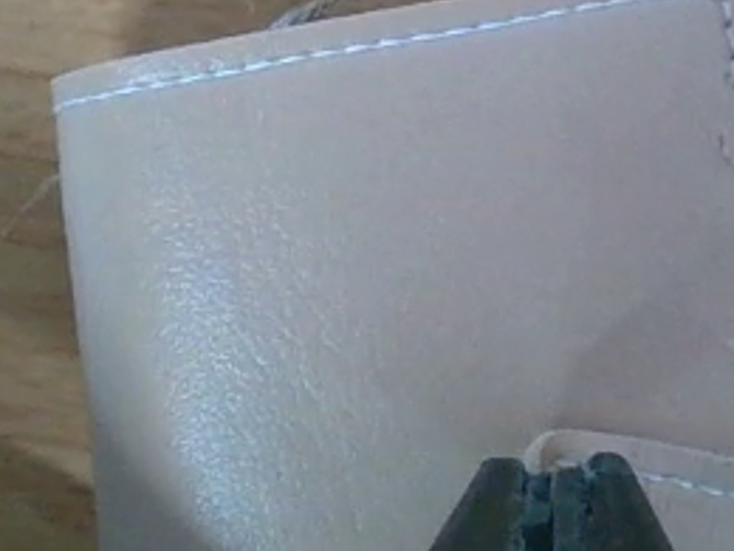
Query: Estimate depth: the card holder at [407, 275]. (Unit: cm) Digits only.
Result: 10.3
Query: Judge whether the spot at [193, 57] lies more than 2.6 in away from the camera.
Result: yes
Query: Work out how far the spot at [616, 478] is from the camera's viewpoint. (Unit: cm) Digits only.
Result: 8.7
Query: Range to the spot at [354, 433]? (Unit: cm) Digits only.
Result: 10.7
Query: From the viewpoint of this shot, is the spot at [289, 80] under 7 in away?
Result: yes
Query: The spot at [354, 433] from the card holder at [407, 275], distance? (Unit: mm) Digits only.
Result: 16
